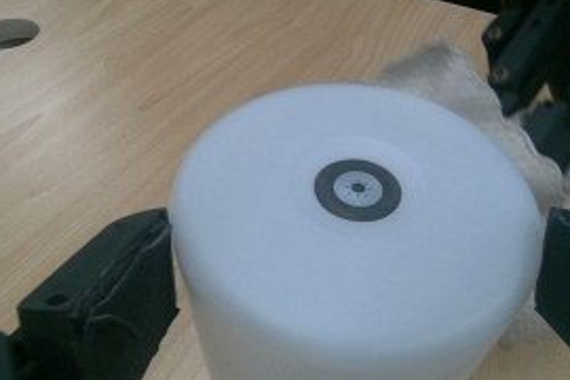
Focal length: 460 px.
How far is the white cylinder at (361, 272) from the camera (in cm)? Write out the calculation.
True span ≈ 6.1 cm
Endpoints: (182, 272), (535, 272)
Apparent span = 535 - 182 = 353 px
Depth = focal length * true span / apparent span = 460 * 6.1 / 353 = 7.9 cm
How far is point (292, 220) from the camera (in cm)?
8.0
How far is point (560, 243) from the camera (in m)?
0.084
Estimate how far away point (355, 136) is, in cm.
9.5
